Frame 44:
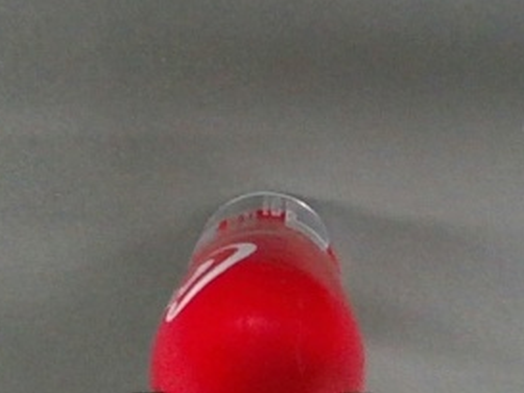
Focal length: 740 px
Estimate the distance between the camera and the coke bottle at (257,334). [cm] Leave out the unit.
14.6
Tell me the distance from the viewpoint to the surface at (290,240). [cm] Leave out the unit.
19.3
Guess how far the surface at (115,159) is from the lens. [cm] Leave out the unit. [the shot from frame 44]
27.3
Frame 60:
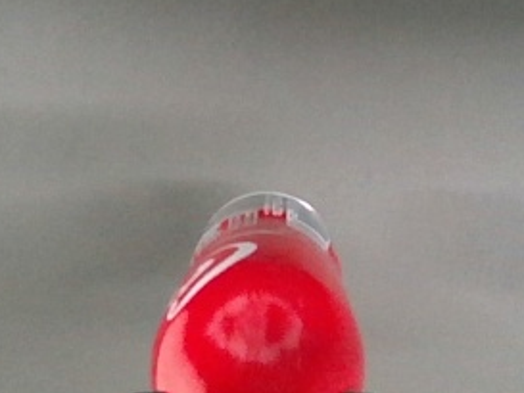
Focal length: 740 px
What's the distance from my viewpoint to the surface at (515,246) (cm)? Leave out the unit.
41.7
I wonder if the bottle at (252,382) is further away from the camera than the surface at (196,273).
No
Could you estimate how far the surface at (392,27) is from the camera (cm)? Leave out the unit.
39.3
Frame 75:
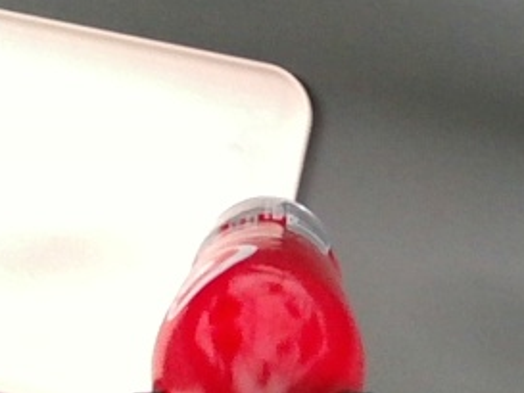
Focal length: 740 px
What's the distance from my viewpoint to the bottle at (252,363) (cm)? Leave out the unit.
13.5
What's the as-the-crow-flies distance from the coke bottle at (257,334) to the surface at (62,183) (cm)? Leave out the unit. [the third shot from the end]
15.2
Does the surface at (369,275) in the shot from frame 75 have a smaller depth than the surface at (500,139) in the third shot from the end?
No
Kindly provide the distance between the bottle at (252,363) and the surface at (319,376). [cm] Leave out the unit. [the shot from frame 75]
1.3
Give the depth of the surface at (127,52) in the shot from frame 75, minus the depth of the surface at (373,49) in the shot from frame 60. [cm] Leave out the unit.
11.2
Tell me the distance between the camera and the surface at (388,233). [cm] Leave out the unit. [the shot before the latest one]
41.9
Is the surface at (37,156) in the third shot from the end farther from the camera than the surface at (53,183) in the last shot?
No
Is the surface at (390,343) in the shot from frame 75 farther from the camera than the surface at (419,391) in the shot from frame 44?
Yes
